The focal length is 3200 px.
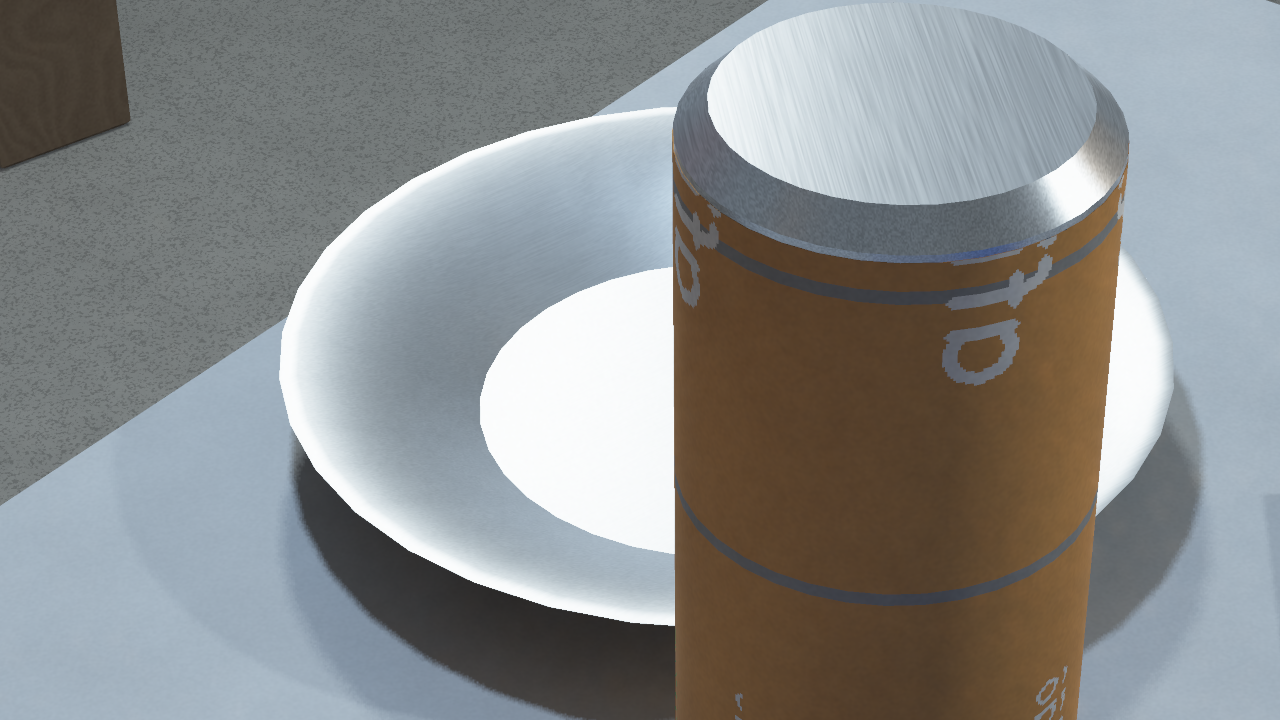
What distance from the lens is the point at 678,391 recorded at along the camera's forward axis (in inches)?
15.31

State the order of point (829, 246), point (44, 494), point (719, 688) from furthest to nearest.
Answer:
point (44, 494)
point (719, 688)
point (829, 246)

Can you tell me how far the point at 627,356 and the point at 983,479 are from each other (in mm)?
186

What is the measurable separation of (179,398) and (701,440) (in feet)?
0.62

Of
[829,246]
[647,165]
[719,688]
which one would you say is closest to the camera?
[829,246]

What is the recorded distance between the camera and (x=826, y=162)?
1.180 feet

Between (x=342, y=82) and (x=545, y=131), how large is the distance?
171.8 centimetres

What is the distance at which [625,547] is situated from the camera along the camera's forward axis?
1.668 feet

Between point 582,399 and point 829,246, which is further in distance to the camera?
point 582,399

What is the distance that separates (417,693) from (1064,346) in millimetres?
155

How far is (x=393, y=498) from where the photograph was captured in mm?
502

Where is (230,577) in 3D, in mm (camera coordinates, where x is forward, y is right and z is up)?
(511, -65, -35)

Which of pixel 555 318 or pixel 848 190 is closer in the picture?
pixel 848 190

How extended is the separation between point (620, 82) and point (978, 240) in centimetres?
193.9

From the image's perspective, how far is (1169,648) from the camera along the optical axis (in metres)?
0.49

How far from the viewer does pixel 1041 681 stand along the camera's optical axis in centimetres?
39.8

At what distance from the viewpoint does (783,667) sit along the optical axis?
391mm

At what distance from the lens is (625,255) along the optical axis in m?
0.57

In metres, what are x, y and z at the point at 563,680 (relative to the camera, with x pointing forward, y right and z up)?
(0.490, -0.012, -0.049)

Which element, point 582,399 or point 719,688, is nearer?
point 719,688

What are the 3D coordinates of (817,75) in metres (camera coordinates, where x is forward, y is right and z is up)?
(0.375, 0.021, 0.033)

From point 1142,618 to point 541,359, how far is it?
116mm

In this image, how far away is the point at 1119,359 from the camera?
53.1cm
